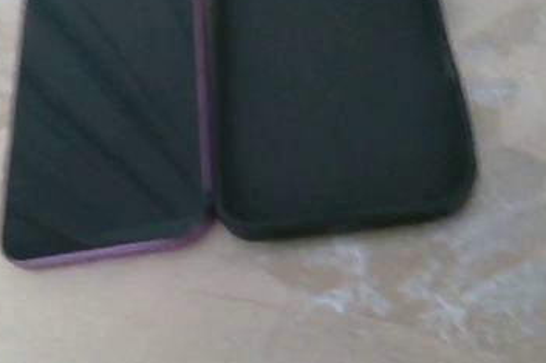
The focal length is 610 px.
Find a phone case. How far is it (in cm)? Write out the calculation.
Location: (342, 135)
Opposite edges: (217, 54), (443, 22)
Apparent size = sqrt((443 - 217)^2 + (54 - 22)^2) = 228 px
Real size: about 7.4 cm
Distance from the camera = focal length * real size / apparent size = 610 * 7.4 / 228 = 19.8 cm
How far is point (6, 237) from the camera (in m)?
0.20
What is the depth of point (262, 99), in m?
0.20
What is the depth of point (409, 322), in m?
0.16
